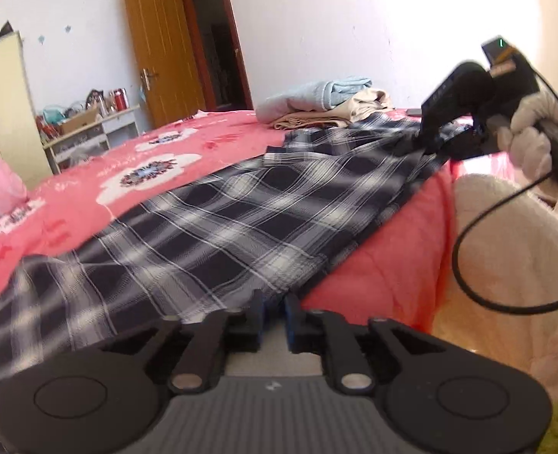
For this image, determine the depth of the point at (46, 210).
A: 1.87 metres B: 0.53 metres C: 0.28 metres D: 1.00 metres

B: 0.53 metres

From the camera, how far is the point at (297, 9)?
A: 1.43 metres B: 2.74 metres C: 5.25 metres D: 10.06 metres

A: 1.43 metres

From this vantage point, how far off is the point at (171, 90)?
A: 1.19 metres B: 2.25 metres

B: 2.25 metres

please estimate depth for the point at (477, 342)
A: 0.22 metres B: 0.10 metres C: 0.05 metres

A: 0.22 metres

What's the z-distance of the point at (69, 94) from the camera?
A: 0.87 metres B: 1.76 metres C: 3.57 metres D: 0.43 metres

B: 1.76 metres

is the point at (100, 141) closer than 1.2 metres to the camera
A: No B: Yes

A: No

